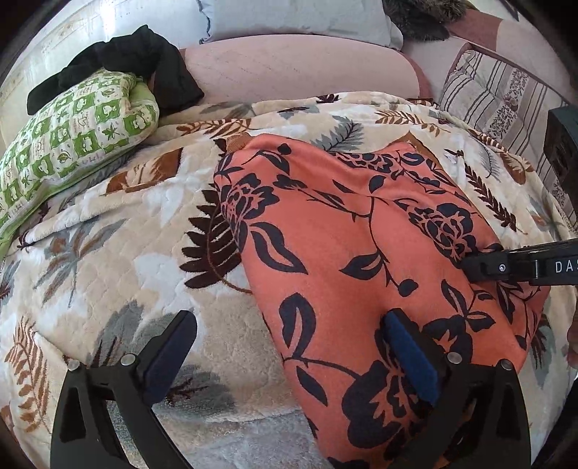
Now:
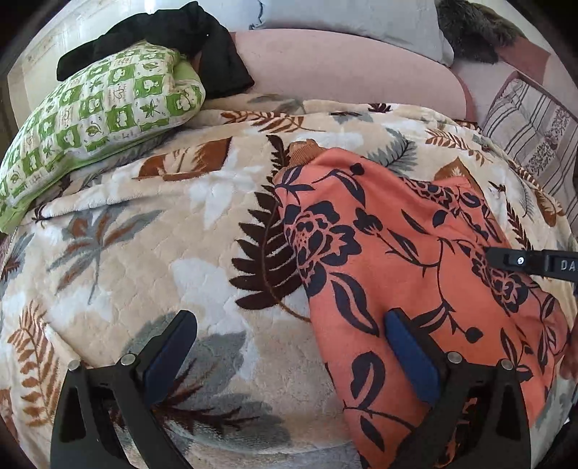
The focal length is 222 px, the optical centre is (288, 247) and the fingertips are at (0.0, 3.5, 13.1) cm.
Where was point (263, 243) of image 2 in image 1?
[208, 231]
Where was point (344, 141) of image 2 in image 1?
[287, 132]
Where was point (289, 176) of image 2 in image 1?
[223, 164]
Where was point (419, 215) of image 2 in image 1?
[354, 183]
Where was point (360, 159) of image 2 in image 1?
[288, 140]
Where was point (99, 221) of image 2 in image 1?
[75, 237]
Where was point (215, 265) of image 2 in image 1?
[168, 256]
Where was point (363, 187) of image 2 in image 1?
[289, 161]
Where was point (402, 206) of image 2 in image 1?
[333, 176]
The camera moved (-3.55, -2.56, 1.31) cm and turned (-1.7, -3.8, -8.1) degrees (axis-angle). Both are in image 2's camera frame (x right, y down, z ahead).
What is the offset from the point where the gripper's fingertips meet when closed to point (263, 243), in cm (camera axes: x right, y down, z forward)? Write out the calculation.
Same point in image 1: (208, 231)
Lens distortion: too large to triangulate
Depth ≈ 18.1 cm
Right of the camera = (x − centre x) × depth ÷ focal length = (263 − 288) × 18.1 ÷ 222 = -2.0 cm
Down from the camera = (y − centre y) × depth ÷ focal length = (243 − 247) × 18.1 ÷ 222 = -0.3 cm
Offset = (right, down, depth) − fingertips = (-2.0, -0.3, 18.1) − (0.0, 3.5, 13.1) = (-2.0, -3.8, 5.0) cm
Is that point where the fingertips would close? no
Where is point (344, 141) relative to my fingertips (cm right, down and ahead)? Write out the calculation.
Same point in image 1: (287, 132)
Lens distortion: too large to triangulate
Depth ≈ 27.8 cm
Right of the camera ≈ 7.8 cm
Down from the camera ≈ -14.9 cm
Offset = (right, down, depth) − fingertips = (7.8, -14.9, 27.8) − (0.0, 3.5, 13.1) = (7.8, -18.4, 14.7) cm
Is that point where the fingertips would close? no
